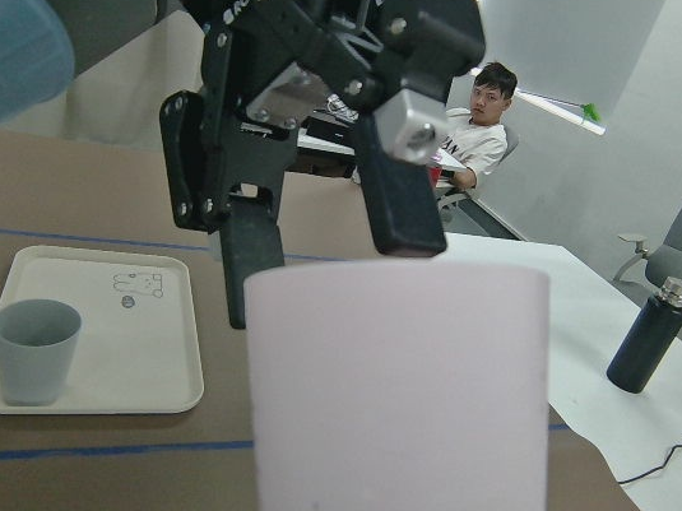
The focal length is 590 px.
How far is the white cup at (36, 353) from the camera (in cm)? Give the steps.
True size ≈ 10.1 cm
Edges: (36, 300), (36, 404)
Apparent size = 404 − 300 = 104 px
Distance from the camera = focal length × true size / apparent size = 590 × 10.1 / 104 = 57.3 cm
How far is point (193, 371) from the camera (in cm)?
67.7
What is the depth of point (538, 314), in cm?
12.3
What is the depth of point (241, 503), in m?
0.540
